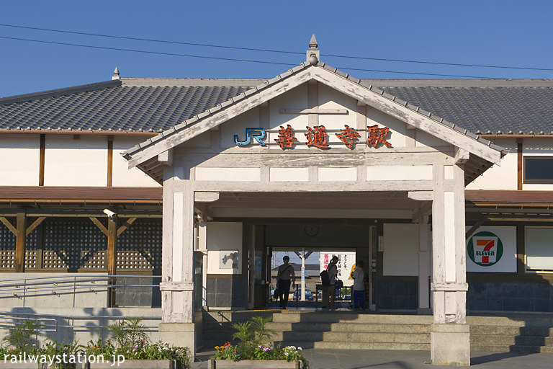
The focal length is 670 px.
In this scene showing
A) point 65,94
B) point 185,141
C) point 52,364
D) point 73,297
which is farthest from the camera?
point 65,94

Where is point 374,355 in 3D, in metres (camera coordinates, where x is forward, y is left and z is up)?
(14.47, -2.09, -3.67)

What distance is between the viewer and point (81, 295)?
17.9 m

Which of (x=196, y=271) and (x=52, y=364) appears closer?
(x=52, y=364)

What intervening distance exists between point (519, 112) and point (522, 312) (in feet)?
22.3

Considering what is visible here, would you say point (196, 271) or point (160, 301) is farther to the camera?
point (160, 301)

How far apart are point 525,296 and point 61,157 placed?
14.1 m

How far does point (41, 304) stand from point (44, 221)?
2744mm

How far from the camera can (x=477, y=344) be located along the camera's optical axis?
15.6 metres

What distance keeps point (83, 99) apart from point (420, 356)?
1577cm

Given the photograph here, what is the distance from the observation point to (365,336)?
620 inches

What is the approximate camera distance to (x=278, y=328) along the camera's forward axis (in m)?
16.2

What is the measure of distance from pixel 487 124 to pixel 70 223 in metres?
12.8

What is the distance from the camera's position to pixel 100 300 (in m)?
17.8

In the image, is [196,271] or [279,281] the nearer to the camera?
[196,271]

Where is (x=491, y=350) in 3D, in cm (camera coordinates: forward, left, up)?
(1548, -493, -381)

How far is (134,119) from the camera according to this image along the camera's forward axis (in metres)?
21.6

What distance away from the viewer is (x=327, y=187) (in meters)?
13.6

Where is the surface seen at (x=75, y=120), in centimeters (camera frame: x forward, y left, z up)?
(2111, 627, 199)

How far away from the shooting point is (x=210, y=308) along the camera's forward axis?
19.2 meters

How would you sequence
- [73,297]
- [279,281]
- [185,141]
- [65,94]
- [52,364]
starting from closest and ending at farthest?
1. [52,364]
2. [185,141]
3. [73,297]
4. [279,281]
5. [65,94]

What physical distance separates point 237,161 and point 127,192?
19.4 ft

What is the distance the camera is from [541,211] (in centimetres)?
1792
